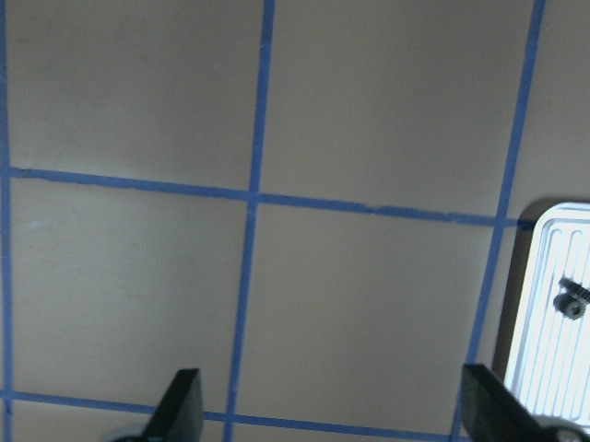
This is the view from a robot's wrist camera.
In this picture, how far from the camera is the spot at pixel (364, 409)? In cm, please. 45.4 centimetres
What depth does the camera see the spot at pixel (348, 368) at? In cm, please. 44.5 centimetres
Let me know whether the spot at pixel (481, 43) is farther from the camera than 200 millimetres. yes
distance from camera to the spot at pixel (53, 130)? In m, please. 0.399 metres
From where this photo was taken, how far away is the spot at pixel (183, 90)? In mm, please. 391 millimetres
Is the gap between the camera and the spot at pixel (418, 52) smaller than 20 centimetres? no
